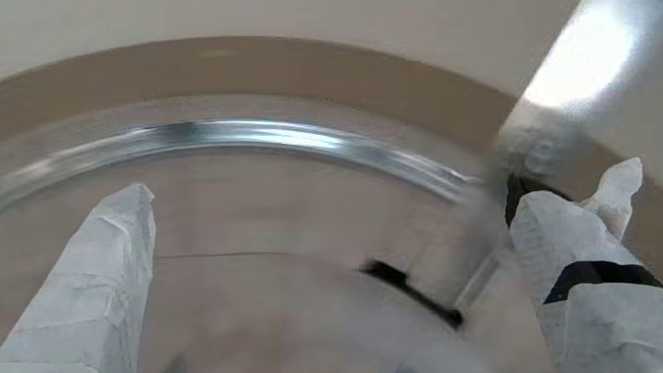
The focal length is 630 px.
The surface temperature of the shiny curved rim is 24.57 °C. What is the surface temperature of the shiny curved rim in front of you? The surface temperature of the shiny curved rim is 24.57 °C.
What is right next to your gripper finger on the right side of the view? A blurry silver bar
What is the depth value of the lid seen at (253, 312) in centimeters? 16.8 cm
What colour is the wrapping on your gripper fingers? White
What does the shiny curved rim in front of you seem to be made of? The shiny curved rim seems to be made of metal.
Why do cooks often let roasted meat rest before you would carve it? Resting lets the juices settle back into the meat, so less runs out when it is carved.
